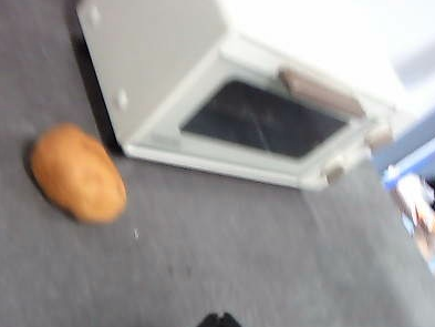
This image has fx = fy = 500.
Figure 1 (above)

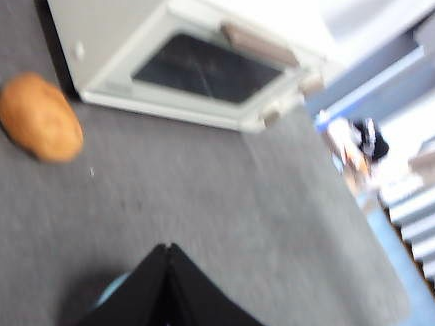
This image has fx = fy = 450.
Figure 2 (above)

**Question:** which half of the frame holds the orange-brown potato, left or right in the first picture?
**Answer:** left

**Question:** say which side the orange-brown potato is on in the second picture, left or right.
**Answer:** left

